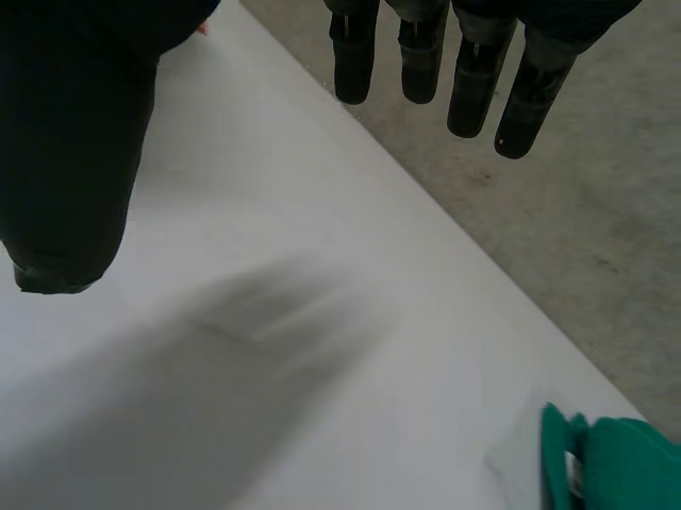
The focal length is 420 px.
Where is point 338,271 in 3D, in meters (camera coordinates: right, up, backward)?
(0.002, -0.016, -0.344)

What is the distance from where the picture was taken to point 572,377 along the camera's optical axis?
1.678ft

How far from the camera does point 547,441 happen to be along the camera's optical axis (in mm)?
350

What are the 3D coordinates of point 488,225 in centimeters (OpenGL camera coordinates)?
(23.2, 3.9, -63.9)

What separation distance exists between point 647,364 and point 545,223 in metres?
0.235

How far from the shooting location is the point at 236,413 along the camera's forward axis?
20.4 cm

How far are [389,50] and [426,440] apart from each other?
1.939 feet

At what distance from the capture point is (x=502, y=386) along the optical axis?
1.255 ft

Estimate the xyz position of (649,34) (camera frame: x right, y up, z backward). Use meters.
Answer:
(0.377, 0.262, -0.501)

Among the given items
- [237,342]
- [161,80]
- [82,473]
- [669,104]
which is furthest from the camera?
[669,104]

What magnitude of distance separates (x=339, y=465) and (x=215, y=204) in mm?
192

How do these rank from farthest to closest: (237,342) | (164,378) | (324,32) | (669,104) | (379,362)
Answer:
(324,32) > (669,104) > (379,362) > (237,342) > (164,378)

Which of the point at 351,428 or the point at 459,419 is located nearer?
the point at 351,428

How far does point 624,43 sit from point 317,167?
41.5 centimetres

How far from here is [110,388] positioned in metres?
0.176

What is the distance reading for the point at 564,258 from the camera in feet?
1.950

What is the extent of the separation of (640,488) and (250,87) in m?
0.525

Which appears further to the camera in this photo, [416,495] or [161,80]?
[161,80]

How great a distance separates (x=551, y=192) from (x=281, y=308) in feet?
1.562

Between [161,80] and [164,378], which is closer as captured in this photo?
[164,378]

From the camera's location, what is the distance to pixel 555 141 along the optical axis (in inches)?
22.52

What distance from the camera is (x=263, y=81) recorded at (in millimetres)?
547

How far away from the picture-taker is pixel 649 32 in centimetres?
50.0
